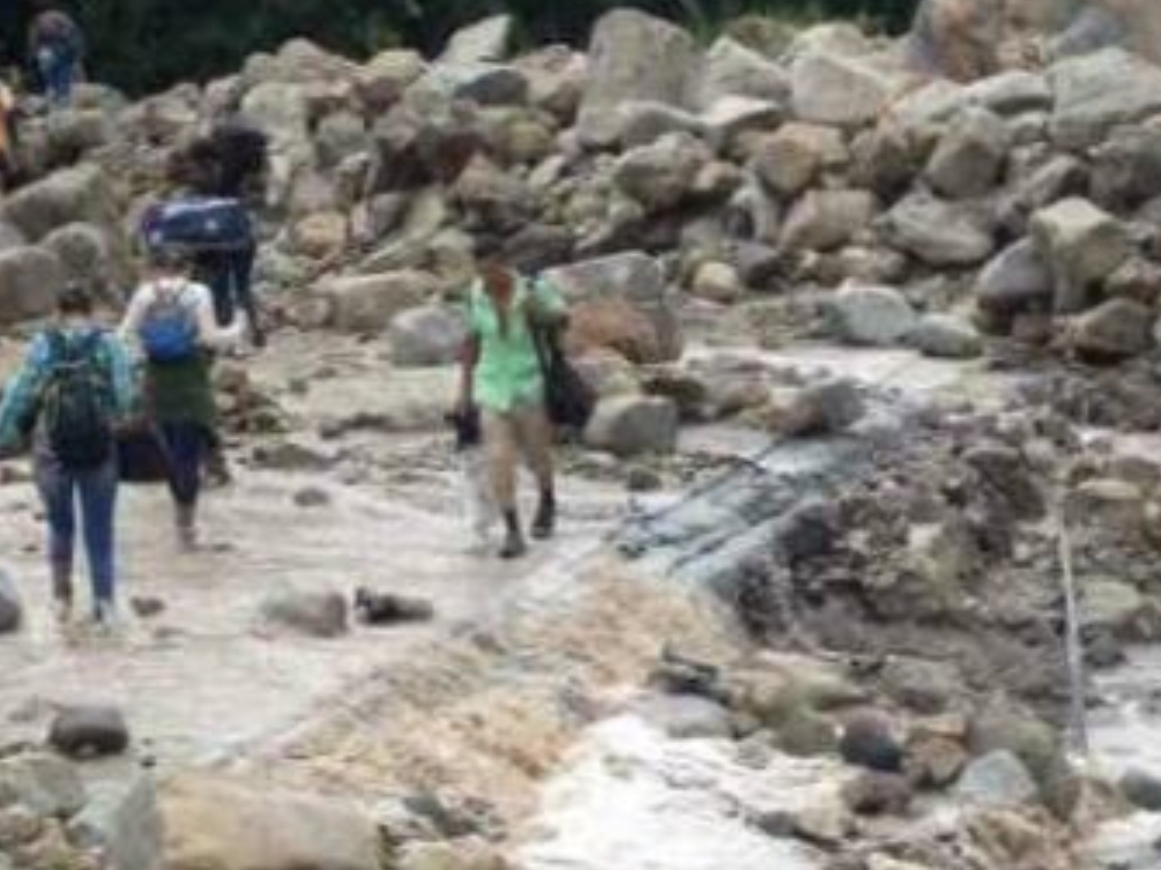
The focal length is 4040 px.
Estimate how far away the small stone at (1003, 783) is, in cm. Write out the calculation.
Edges: (954, 785), (1040, 785)
True span ≈ 22.9 cm
Span in the image = 1040 - 954 = 86 px
Distance from the camera = focal length × true span / span in the image = 4040 × 22.9 / 86 = 1075.8 cm
